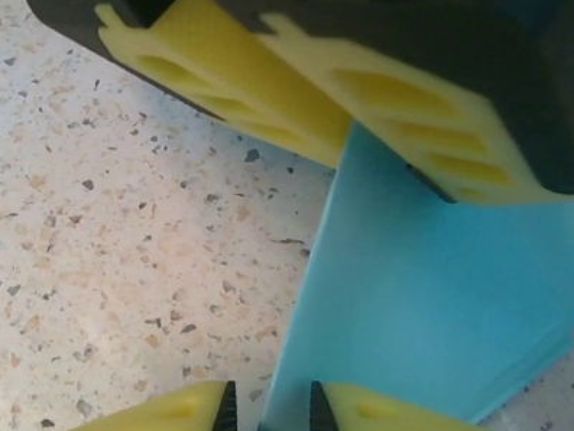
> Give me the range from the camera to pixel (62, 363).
Around 11.1 centimetres.
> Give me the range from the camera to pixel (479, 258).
Around 12.2 centimetres.
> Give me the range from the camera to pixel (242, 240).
Around 13.0 centimetres.
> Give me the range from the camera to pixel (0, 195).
Around 12.6 centimetres.
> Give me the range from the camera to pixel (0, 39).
Around 14.7 centimetres.
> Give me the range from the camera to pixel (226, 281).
Around 12.5 centimetres.
